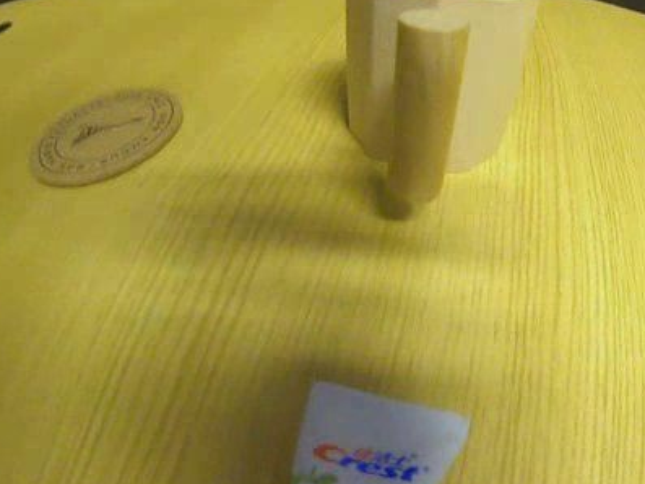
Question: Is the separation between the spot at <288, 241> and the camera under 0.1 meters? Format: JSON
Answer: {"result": false}

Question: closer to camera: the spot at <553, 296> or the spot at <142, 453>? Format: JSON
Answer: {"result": "spot at <142, 453>"}

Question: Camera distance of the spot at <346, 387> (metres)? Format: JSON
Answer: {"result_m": 0.168}

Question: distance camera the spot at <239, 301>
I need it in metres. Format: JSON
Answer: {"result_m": 0.200}

